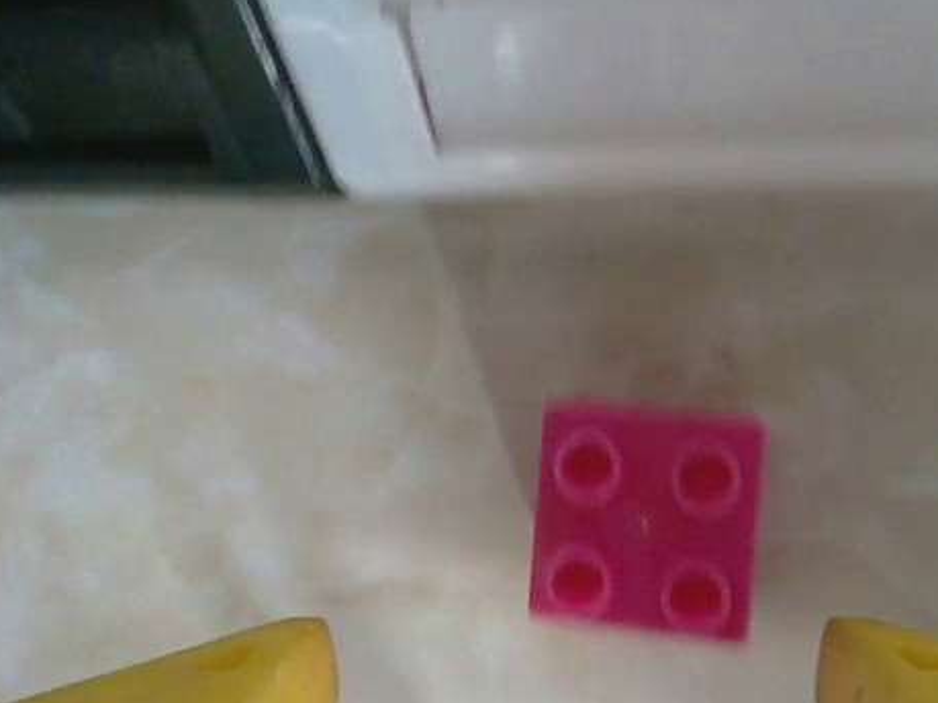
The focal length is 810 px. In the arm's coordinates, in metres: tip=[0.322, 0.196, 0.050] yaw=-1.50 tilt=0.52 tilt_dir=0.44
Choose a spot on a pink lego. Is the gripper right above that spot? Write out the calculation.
Pink lego: pixel (648, 495)
Going straight down, the gripper lands at: (604, 616)
Offset right in the picture ≈ 0.006 m
Offset up in the picture ≈ 0.017 m
Picture right, in the arm's axes = (cos(yaw), sin(yaw)) = (cos(-1.50), sin(-1.50)) = (0.071, -0.997)
Picture up, in the arm's axes = (-sin(yaw), cos(yaw)) = (0.997, 0.071)
Move = offset right × picture right + offset up × picture up = 0.006 × (0.071, -0.997) + 0.017 × (0.997, 0.071) = (0.017, -0.005) m
Goal = tip + move = (0.322, 0.196) + (0.017, -0.005) = (0.339, 0.191) m
Distance to move = √(0.017² + (-0.005)²) = 0.018 m
Lined up (within 0.02 m)? 0.018 < 0.02, so yes
